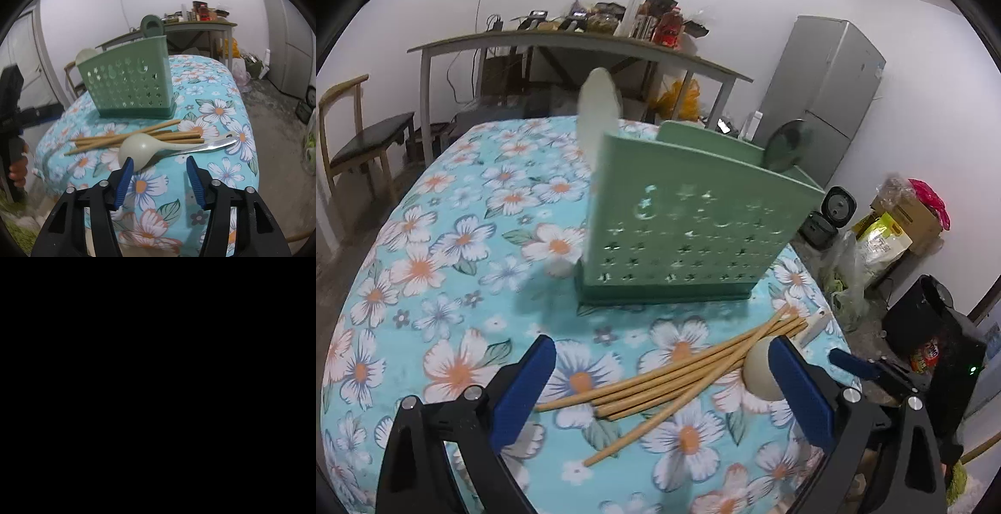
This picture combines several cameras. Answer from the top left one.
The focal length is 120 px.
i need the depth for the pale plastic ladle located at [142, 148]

13.9 cm

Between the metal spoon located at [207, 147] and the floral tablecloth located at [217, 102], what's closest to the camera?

The metal spoon

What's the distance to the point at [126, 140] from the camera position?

15.0 cm

